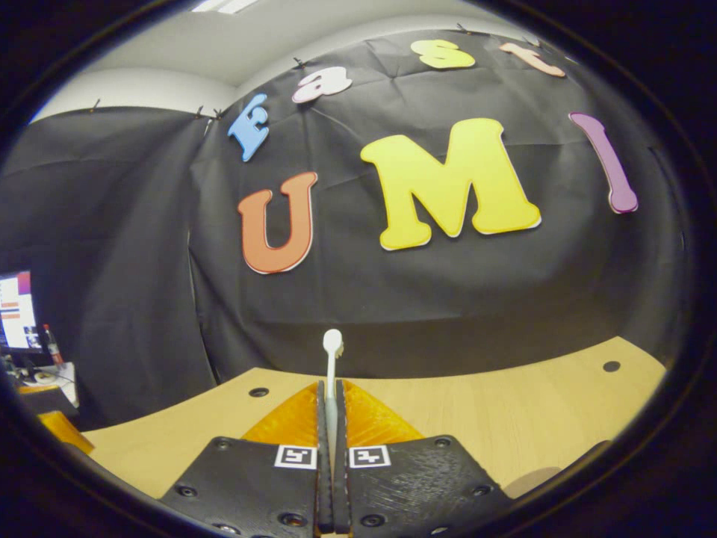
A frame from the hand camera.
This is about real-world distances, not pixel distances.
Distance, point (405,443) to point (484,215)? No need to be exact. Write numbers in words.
Fifty-one centimetres.
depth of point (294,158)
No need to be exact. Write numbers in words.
Sixty-eight centimetres.
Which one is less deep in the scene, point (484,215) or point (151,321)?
Point (484,215).
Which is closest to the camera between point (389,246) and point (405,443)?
Point (405,443).
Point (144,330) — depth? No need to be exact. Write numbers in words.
Fifty-six centimetres.
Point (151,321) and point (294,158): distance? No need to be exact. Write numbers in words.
Eighty-three centimetres.
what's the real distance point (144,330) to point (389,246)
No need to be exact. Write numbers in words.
Eighty-seven centimetres.
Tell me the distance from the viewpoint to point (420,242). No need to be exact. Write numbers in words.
Fifty-two centimetres.
